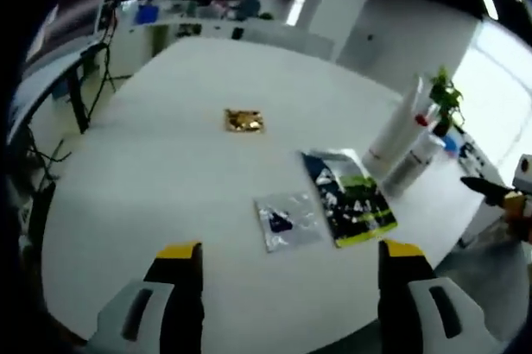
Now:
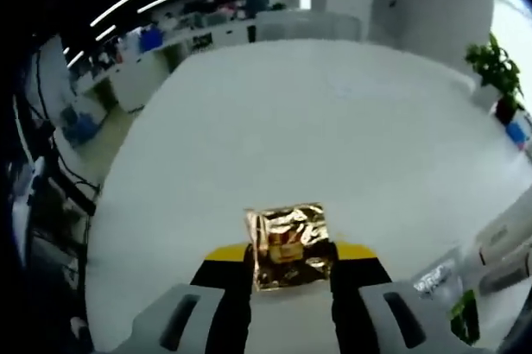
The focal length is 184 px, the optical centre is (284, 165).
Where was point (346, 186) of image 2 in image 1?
[282, 111]
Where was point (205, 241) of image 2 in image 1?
[200, 114]
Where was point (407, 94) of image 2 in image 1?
[342, 93]
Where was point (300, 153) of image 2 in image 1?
[259, 95]
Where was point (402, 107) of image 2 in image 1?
[333, 96]
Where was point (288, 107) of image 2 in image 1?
[257, 78]
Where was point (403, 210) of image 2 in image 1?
[315, 128]
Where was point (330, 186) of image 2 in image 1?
[273, 108]
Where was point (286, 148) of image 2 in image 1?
[252, 92]
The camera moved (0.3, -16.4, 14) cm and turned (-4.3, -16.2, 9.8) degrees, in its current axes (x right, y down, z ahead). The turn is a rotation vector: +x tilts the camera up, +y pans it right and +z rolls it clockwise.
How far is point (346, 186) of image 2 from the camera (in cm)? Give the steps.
In image 1: (282, 111)
Lens distortion: small
Without the rotation = (282, 111) rotated by (4.3, 16.2, -9.8) degrees = (325, 90)
Parallax in y = 90 - 186 = -96 px
Pixels from centre = 90 - 165 = -75 px
Depth = (focal length * move down - pixels from centre * move ahead) / parallax = (184 * (-16.4) - (-75) * 14) / (-96) = (-3017.6 - (-1050)) / (-96) = -1967.6 / (-96) = 20.5 cm
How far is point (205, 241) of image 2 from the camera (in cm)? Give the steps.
In image 1: (200, 114)
Lens distortion: too large to triangulate
Depth ~ 15.8 cm
